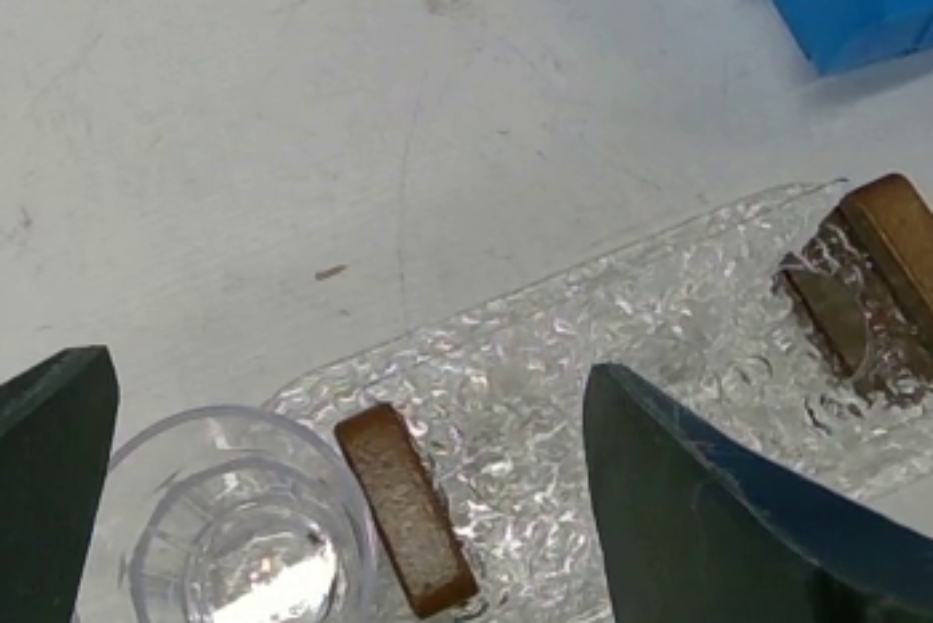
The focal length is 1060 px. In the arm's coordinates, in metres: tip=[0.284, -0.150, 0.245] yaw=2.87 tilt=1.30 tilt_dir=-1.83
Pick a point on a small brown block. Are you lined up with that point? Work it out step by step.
Small brown block: pixel (413, 517)
Where the gripper would land, going straight down: (386, 542)
Error right in the picture ≈ 0.008 m
Error up in the picture ≈ 0.006 m
Picture right, in the arm's axes = (cos(yaw), sin(yaw)) = (cos(2.87), sin(2.87)) = (-0.963, 0.268)
Picture up, in the arm's axes = (-sin(yaw), cos(yaw)) = (-0.268, -0.963)
Move = error right × picture right + error up × picture up = 0.008 × (-0.963, 0.268) + 0.006 × (-0.268, -0.963) = (-0.009, -0.004) m
Goal = tip + move = (0.284, -0.150) + (-0.009, -0.004) = (0.275, -0.154) m
Distance to move = √((-0.009)² + (-0.004)²) = 0.010 m
Lined up (within 0.02 m)? 0.010 < 0.02, so yes
